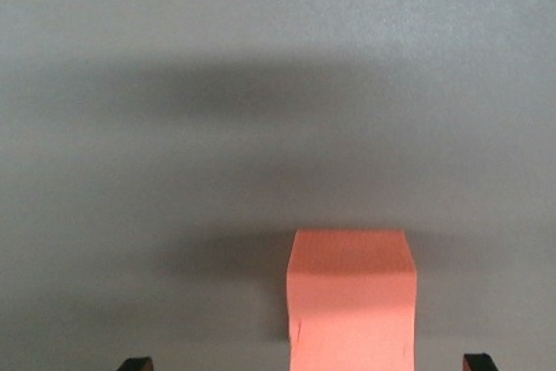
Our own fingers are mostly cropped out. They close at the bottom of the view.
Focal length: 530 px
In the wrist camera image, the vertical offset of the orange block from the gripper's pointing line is 0.5 cm up.
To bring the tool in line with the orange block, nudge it right.
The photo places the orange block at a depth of 23.4 cm.
